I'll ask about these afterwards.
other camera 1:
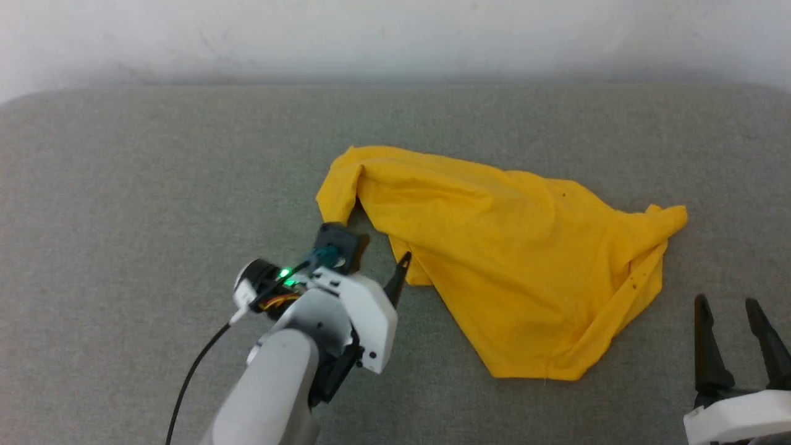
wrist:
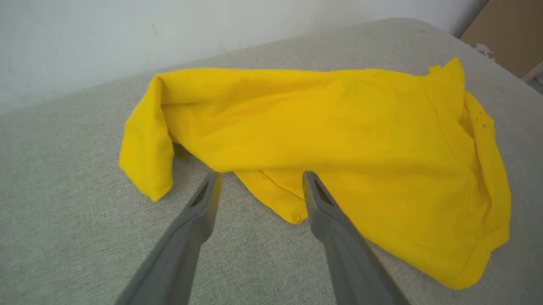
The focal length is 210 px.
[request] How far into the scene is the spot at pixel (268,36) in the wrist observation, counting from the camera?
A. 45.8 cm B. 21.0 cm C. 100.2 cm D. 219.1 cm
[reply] A
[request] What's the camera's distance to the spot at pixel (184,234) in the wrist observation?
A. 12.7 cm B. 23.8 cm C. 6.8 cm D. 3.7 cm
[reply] C
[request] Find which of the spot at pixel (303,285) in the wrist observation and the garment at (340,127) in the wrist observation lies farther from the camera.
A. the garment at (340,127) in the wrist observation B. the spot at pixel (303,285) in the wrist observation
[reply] A
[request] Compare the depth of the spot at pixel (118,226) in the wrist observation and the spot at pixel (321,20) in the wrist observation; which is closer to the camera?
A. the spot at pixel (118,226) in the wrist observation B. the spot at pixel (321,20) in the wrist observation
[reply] A
